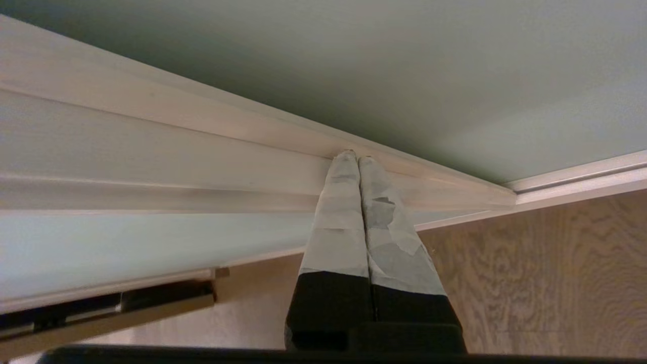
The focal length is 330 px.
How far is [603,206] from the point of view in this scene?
576 mm

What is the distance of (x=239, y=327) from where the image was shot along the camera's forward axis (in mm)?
1073

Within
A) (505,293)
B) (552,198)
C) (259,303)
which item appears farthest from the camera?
(259,303)

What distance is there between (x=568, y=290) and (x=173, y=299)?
3.623 feet

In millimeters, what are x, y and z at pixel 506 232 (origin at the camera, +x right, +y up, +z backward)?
(372, -100, -659)

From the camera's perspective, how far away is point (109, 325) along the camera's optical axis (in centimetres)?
88.8

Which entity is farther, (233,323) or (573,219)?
(233,323)

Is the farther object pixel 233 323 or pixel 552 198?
pixel 233 323

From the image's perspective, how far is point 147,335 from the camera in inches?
55.37

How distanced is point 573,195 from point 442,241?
26.6cm

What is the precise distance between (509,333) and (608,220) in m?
0.283

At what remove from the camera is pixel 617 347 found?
0.552m

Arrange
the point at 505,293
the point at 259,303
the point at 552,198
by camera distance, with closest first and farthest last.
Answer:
the point at 552,198 < the point at 505,293 < the point at 259,303

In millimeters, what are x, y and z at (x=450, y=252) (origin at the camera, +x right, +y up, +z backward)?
(279, -154, -718)

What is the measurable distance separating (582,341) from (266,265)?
2.585 ft

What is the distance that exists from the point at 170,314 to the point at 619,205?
117.9cm

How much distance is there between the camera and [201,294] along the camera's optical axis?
1.149 m

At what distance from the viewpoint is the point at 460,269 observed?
2.307ft

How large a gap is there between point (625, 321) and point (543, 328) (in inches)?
4.87

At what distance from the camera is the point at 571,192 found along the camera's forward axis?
540 millimetres

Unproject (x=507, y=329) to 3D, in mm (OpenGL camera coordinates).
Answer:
(368, -294, -645)

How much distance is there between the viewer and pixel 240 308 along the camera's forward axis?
1.080 meters
